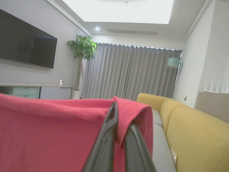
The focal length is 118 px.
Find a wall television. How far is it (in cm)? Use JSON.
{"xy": [20, 42], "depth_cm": 203.3}
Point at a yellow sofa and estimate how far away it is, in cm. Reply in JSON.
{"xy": [204, 133], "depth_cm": 61.6}
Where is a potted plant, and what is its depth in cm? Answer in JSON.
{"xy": [81, 47], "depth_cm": 323.8}
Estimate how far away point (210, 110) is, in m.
1.20
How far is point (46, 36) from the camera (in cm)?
249.2
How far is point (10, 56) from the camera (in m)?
1.94
